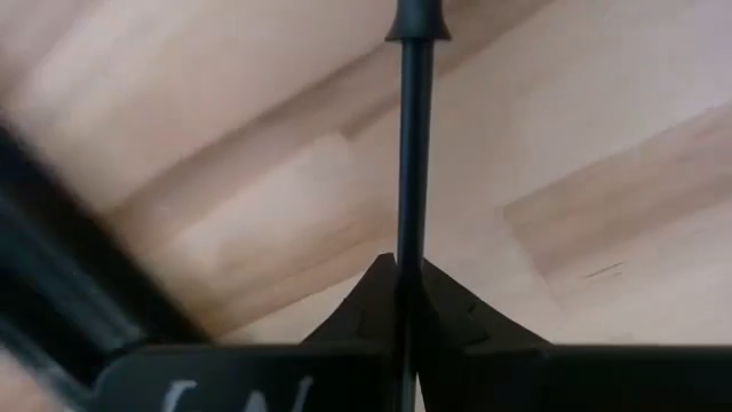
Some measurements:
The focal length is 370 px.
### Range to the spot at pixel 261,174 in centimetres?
11.9 cm

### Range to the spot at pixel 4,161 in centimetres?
12.4 cm

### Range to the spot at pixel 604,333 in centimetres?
12.5 cm

